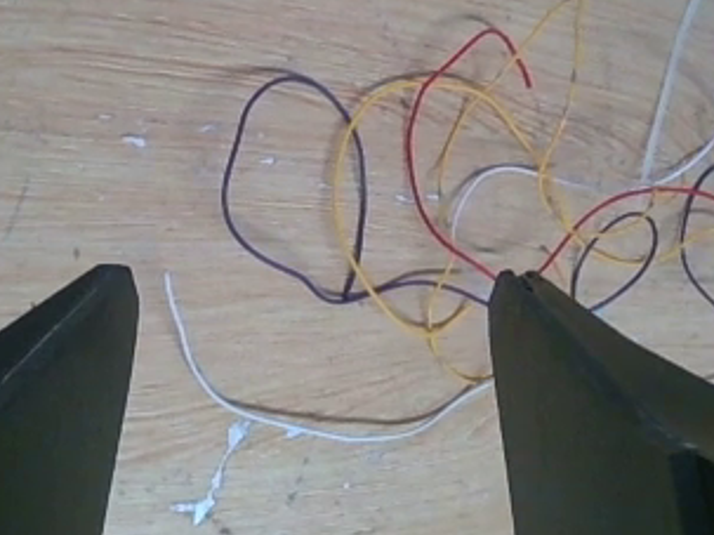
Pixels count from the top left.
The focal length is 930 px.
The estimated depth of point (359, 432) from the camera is 37.1 centimeters.
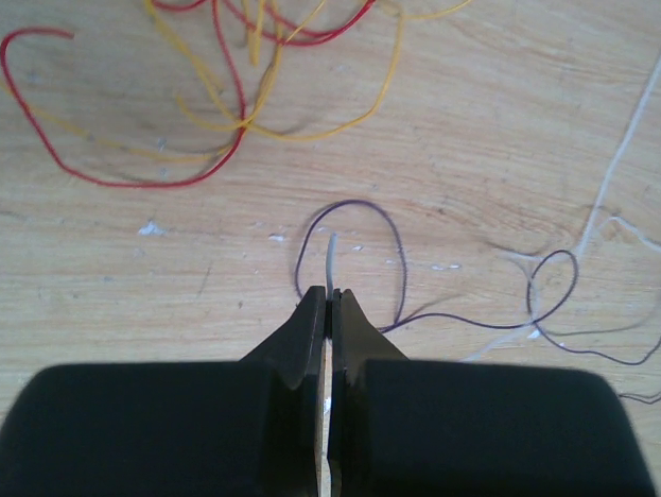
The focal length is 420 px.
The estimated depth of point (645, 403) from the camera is 41.3 centimeters.
